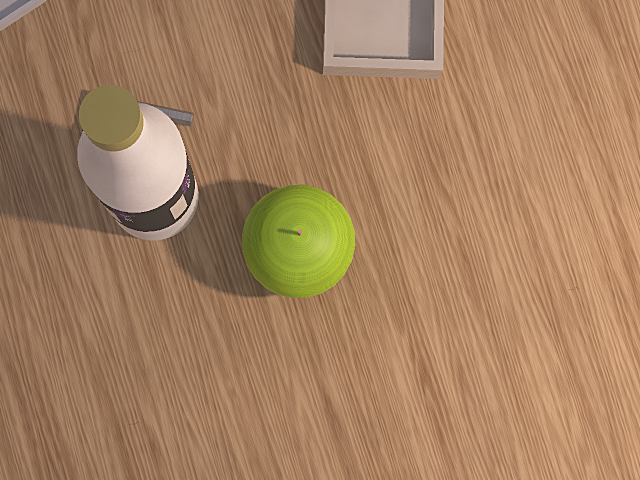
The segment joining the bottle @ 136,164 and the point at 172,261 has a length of 18 cm.
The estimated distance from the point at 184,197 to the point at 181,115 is 10 cm.
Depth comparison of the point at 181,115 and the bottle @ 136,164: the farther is the point at 181,115.
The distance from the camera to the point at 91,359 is 84 cm.
